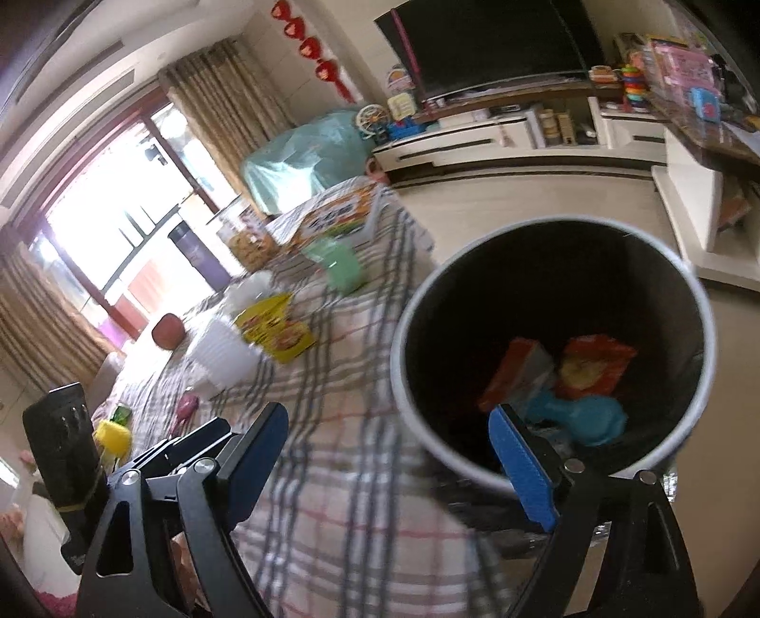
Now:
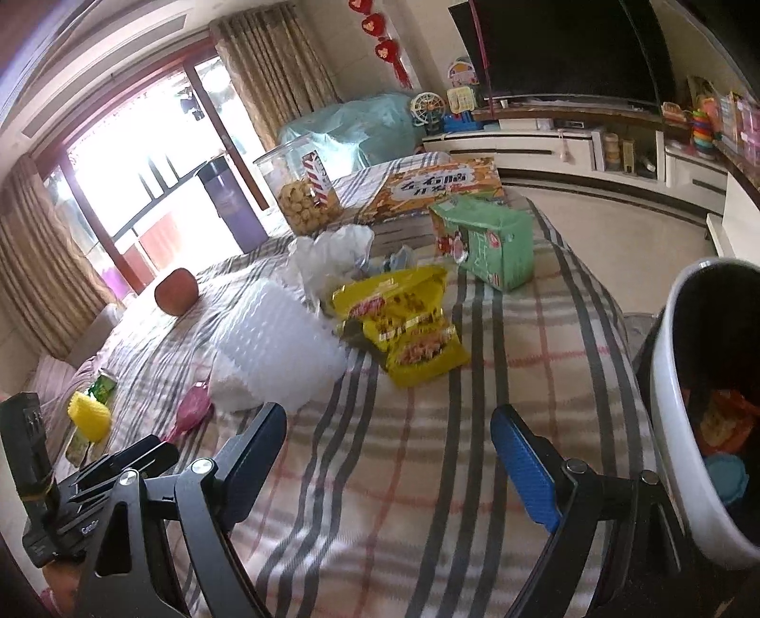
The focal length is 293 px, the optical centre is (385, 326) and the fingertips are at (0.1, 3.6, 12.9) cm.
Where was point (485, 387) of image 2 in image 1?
[319, 356]
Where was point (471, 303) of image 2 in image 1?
[322, 307]
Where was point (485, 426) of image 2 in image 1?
[318, 378]
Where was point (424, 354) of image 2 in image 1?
[290, 342]
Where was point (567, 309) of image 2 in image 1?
[370, 300]
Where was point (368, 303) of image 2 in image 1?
[250, 320]
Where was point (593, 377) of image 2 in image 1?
[366, 340]
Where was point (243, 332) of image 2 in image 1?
[201, 348]
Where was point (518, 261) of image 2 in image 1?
[348, 275]
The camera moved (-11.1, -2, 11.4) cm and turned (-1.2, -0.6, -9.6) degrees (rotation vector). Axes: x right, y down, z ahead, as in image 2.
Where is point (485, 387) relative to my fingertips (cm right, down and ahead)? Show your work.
Same point in image 1: (319, 356)
Lens distortion: small
Corrected for the turn = (319, 356) rotated by (1.2, 0.6, 9.6) degrees = (319, 339)
Disparity in x = 319 - 485 = -166 px
Pixels from centre = 319 - 385 = -66 px
Depth = (focal length × move right - pixels from centre × move ahead) / disparity = (293 × (-11.1) - (-66) × 11.4) / (-166) = (-3252.3 - (-752.4)) / (-166) = -2499.9 / (-166) = 15.1 cm
Right of the camera ≈ 5.5 cm
Down from the camera ≈ 3.3 cm
Offset = (right, down, depth) - fingertips = (5.5, 3.3, 15.1) - (0.1, 3.6, 12.9) = (5.4, -0.3, 2.2) cm
If I closed now, would that point be between the fingertips? no
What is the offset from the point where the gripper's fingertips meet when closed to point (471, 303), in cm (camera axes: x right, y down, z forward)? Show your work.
Same point in image 1: (322, 307)
Lens distortion: small
Corrected for the turn = (322, 307) rotated by (1.2, 0.6, 9.6) degrees = (330, 291)
Disparity in x = 330 - 471 = -141 px
Pixels from centre = 330 - 385 = -55 px
Depth = (focal length × move right - pixels from centre × move ahead) / disparity = (293 × (-11.1) - (-55) × 11.4) / (-141) = (-3252.3 - (-627)) / (-141) = -2625.3 / (-141) = 18.6 cm
Right of the camera = (x - centre x) × depth / focal length = (471 - 385) × 18.6 / 293 = 5.5 cm
Down from the camera = (y - centre y) × depth / focal length = (303 - 326) × 18.6 / 293 = -1.5 cm
Offset = (right, down, depth) - fingertips = (5.5, -1.5, 18.6) - (0.1, 3.6, 12.9) = (5.4, -5.1, 5.7) cm
If I closed now, would that point be between the fingertips? no
